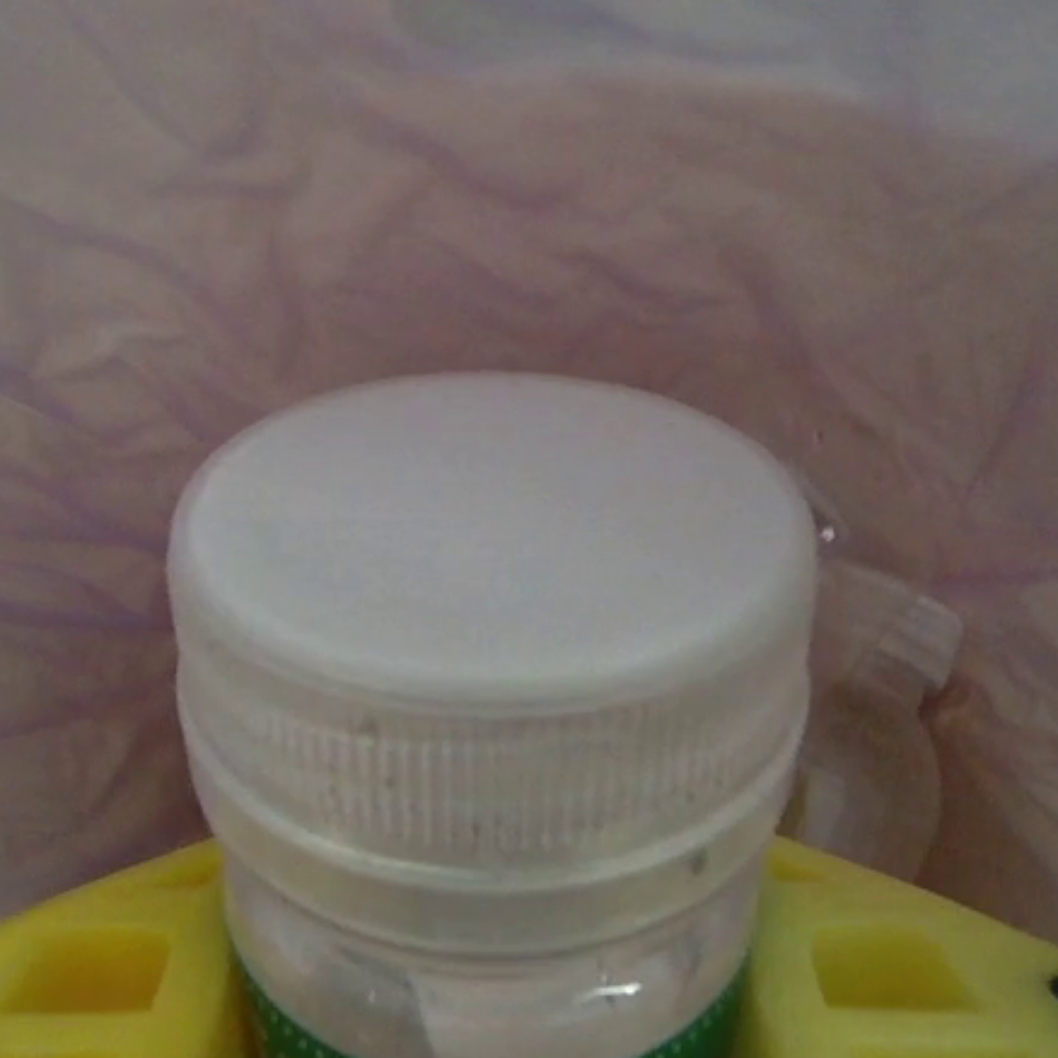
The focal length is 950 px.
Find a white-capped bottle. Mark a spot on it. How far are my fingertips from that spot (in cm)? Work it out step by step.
Where the fingertips would meet: pixel (484, 880), depth ≈ 9.3 cm
White-capped bottle: pixel (493, 571), depth ≈ 5.7 cm
Forward = object depth - fingertip depth = 5.7 - 9.3 = -3.6 cm
Right of the fingertips ≈ 0.0 cm
Down from the fingertips ≈ -3.2 cm
Distance = sqrt(forward^2 + right^2 + down^2) = sqrt((-3.6)^2 + 0.0^2 + (-3.2)^2) = 4.8 cm
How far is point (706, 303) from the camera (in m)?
0.169
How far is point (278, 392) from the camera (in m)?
0.178
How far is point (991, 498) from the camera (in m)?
0.178
